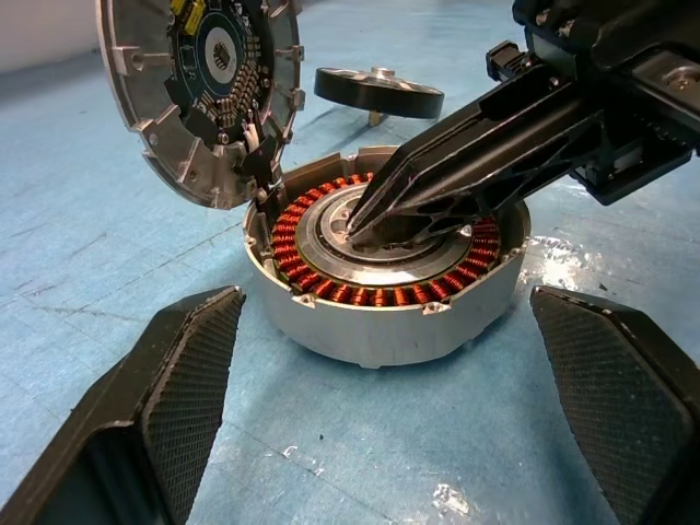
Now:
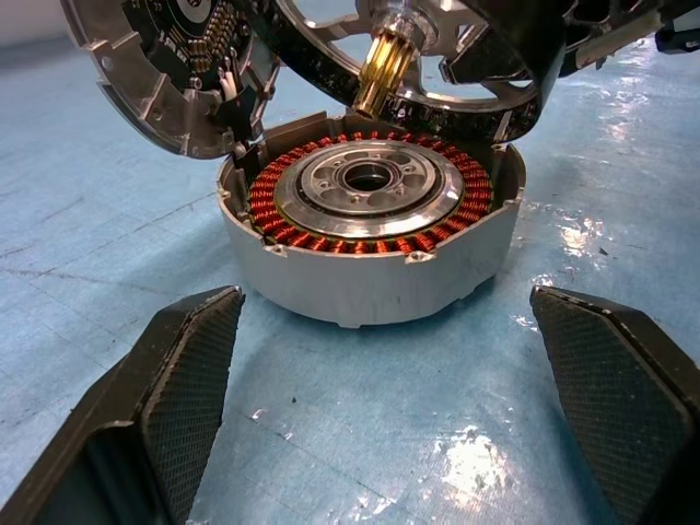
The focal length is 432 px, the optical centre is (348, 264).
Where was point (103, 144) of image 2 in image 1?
[121, 176]
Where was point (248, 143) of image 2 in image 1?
[269, 187]
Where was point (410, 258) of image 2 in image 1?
[427, 309]
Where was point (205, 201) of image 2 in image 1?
[224, 236]
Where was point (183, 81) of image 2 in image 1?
[212, 139]
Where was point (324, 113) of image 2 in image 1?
[338, 154]
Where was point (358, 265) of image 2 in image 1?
[379, 316]
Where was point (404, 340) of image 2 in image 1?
[419, 377]
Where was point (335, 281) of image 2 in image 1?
[358, 329]
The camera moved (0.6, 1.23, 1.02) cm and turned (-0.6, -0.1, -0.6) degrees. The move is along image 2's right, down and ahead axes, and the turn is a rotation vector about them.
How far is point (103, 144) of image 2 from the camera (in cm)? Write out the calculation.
In image 1: (121, 176)
Lens distortion: small
With the camera's turn undone = (121, 176) rotated by (0.6, 0.1, 0.6) degrees = (122, 169)
Shift in y = 169 - 144 = 25 px
Pixels from centre = 169 - 264 = -95 px
Depth = (focal length * move down - pixels from centre * move ahead) / shift = (432 * 1.23 - (-95) * 1.02) / 25 = (531.36 - (-96.9)) / 25 = 628.26 / 25 = 25.1 cm
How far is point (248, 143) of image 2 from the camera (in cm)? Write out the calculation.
In image 1: (269, 187)
Lens distortion: small
With the camera's turn undone = (269, 187) rotated by (0.6, 0.1, 0.6) degrees = (270, 182)
Shift in y = 182 - 143 = 39 px
Pixels from centre = 182 - 264 = -82 px
Depth = (focal length * move down - pixels from centre * move ahead) / shift = (432 * 1.23 - (-82) * 1.02) / 39 = (531.36 - (-83.64)) / 39 = 615 / 39 = 15.8 cm
